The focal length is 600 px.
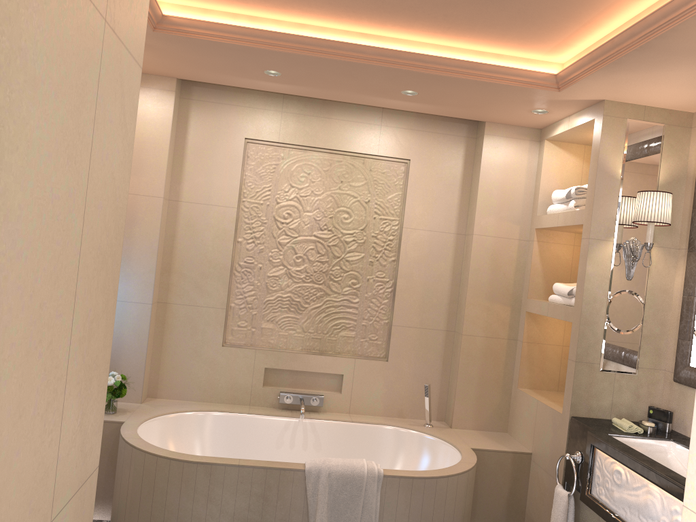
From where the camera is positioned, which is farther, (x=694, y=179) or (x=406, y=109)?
(x=406, y=109)

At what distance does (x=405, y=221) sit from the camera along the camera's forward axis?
12.9 feet

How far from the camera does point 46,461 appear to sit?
717 mm

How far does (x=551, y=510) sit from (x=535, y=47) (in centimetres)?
237

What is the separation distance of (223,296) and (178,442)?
0.91 m

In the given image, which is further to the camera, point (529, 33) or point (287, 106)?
point (287, 106)

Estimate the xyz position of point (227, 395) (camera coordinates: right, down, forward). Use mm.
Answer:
(-763, 849, 3813)

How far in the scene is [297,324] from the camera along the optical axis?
3.88 meters

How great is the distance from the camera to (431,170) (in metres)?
3.94

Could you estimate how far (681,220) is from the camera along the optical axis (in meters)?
3.17

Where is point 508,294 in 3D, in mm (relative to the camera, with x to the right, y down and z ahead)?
(1024, 215, 3855)

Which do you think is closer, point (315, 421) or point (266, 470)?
point (266, 470)

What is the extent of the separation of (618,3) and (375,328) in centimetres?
232

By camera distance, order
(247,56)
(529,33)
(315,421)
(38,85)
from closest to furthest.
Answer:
(38,85) → (529,33) → (247,56) → (315,421)

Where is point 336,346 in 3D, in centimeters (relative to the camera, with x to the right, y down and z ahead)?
(-7, 55, 391)

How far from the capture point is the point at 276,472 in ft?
9.18

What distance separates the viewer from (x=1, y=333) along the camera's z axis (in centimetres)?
56

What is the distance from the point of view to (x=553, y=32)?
271cm

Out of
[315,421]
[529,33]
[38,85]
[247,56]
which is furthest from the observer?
[315,421]

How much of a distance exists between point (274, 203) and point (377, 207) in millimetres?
664

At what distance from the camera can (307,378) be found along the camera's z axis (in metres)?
3.91

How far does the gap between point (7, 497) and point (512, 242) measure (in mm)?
3546

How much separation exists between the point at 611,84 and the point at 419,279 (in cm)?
164
